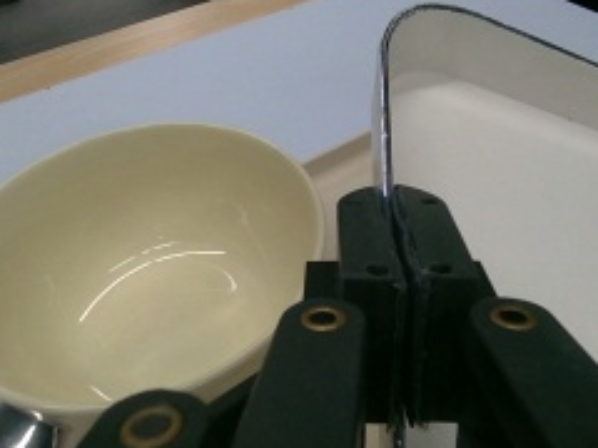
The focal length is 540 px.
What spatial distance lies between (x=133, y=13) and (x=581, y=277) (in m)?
1.808

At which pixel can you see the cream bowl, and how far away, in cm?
[140,265], 25.1 cm

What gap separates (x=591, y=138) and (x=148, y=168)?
175 mm

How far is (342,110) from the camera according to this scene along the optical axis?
33.8 cm

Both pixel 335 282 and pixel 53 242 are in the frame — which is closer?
pixel 335 282

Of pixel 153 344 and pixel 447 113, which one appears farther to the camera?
pixel 153 344

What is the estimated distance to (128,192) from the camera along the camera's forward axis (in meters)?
0.228

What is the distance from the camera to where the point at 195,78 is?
0.370 m

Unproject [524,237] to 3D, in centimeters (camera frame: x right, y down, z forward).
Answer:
(7.2, 0.4, 16.8)

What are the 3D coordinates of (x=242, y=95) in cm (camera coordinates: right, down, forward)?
(-3.6, -8.4, 35.3)

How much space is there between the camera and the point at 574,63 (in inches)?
7.28

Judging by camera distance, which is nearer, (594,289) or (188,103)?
(594,289)

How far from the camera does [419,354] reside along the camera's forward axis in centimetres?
7.8

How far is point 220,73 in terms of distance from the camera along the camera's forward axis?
373 mm

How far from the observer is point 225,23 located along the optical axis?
0.471 meters

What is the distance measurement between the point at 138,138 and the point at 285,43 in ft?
0.701

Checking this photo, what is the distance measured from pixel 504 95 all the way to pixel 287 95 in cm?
18.0

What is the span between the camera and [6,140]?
0.328 meters
